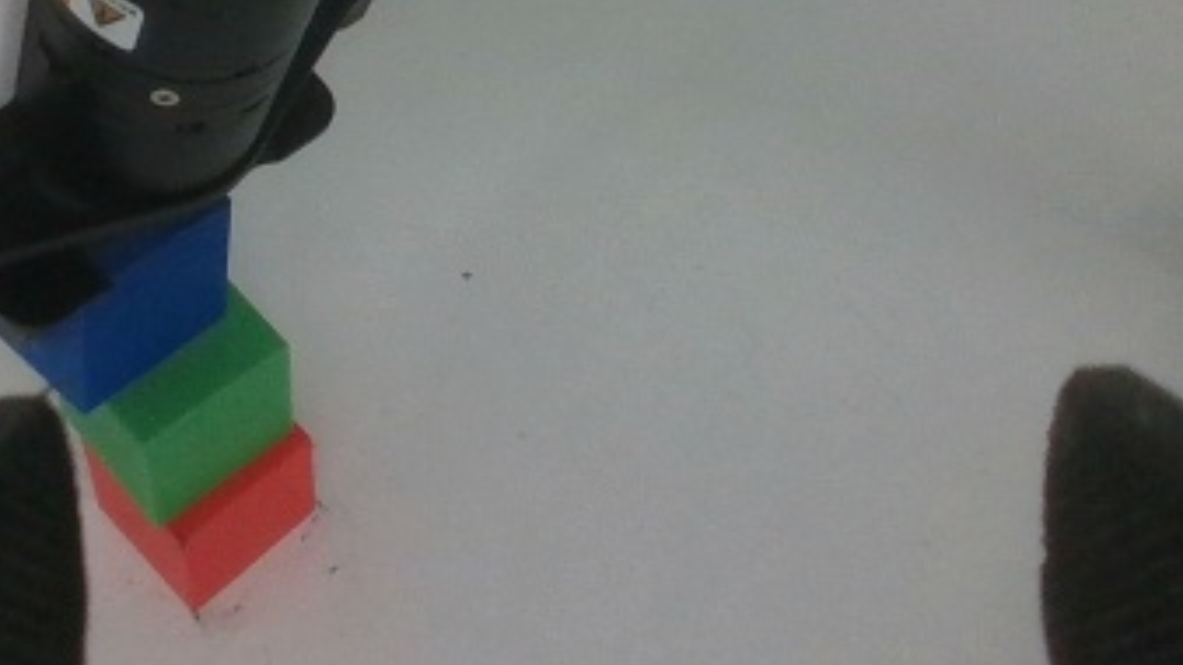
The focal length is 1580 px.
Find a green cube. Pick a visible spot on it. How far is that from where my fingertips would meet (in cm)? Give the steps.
Where the fingertips would meet: at (574, 483), depth ~ 11.9 cm
Green cube: at (183, 428), depth ~ 43.4 cm
Forward = object depth - fingertip depth = 43.4 - 11.9 = 31.5 cm
Right of the fingertips ~ -9.7 cm
Down from the fingertips ~ 6.1 cm
Straight-line distance = sqrt(forward**2 + right**2 + down**2) = sqrt(31.5**2 + (-9.7)**2 + 6.1**2) = 33.5 cm
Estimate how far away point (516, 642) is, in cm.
50.2
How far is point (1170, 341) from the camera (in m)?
0.587
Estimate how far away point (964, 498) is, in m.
0.542
